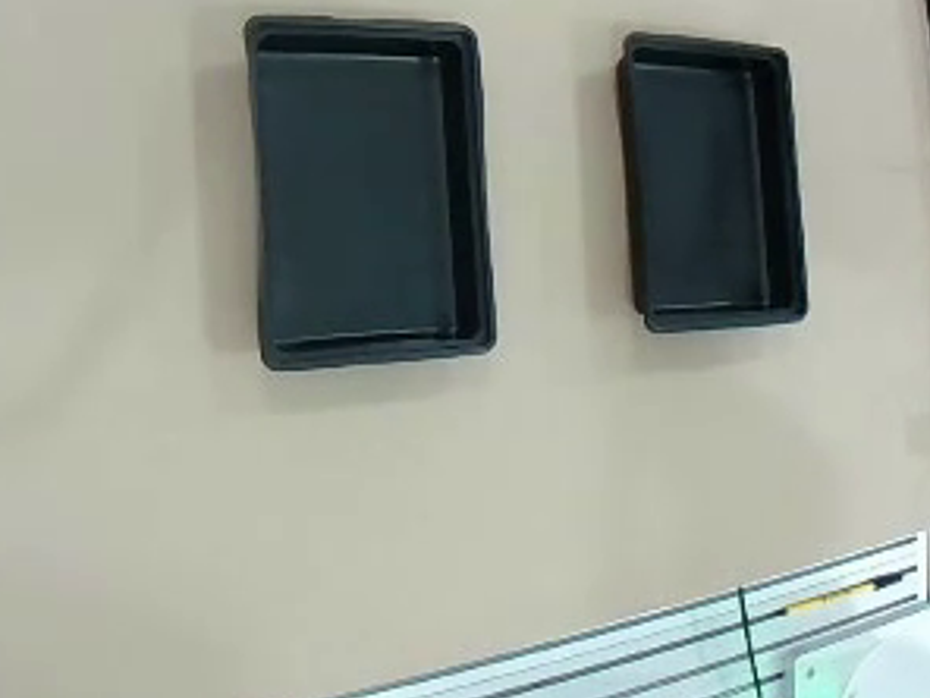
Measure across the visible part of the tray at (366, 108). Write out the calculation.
Actual size ≈ 12.8 cm
Opposite edges: (259, 194), (482, 184)
Size in pixels = √((482 - 259)² + (194 - 184)²) = 223 px
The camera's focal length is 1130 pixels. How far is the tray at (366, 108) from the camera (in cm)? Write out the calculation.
Depth = focal length · actual size / size in pixels = 1130 · 12.8 / 223 = 64.9 cm
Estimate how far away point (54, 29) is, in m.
0.553
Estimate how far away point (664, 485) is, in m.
0.742
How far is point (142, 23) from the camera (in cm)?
57.4
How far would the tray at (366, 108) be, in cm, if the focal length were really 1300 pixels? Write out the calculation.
Depth = focal length · actual size / size in pixels = 1300 · 12.8 / 223 = 74.6 cm
